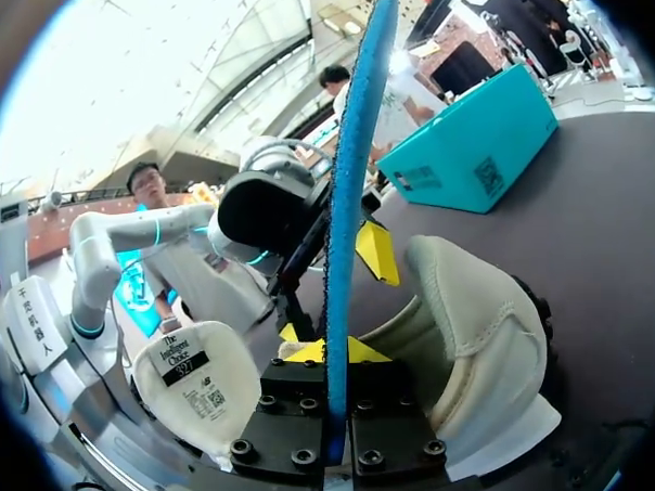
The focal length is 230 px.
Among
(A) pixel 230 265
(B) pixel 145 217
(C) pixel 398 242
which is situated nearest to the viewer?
(C) pixel 398 242

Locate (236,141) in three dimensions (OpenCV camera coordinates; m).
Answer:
(-2.816, -3.222, 6.150)

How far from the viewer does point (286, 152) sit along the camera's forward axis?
0.300 m

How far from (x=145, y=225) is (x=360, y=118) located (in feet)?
2.110

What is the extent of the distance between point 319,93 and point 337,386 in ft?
25.464

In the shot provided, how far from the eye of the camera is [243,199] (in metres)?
0.189

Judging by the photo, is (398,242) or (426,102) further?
(426,102)

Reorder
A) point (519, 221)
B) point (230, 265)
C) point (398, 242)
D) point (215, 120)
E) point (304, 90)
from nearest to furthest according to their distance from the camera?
point (519, 221)
point (398, 242)
point (230, 265)
point (215, 120)
point (304, 90)

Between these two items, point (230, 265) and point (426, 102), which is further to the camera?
point (426, 102)

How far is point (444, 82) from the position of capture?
447.3 centimetres

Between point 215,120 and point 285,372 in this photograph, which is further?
point 215,120

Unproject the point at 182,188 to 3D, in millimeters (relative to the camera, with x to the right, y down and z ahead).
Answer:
(-4003, -1614, 5256)

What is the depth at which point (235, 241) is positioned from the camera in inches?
8.18

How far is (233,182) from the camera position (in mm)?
183

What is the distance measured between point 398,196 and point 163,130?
19.268 feet

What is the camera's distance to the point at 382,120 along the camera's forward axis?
1.284 metres

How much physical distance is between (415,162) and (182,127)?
6.313 metres

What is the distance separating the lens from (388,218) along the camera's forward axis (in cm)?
62.2

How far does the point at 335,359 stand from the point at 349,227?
41 millimetres

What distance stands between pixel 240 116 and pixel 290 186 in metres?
6.867

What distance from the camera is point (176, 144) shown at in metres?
4.447

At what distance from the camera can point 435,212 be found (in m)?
0.404

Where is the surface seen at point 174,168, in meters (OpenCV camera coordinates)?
(-4.056, -2.057, 4.787)
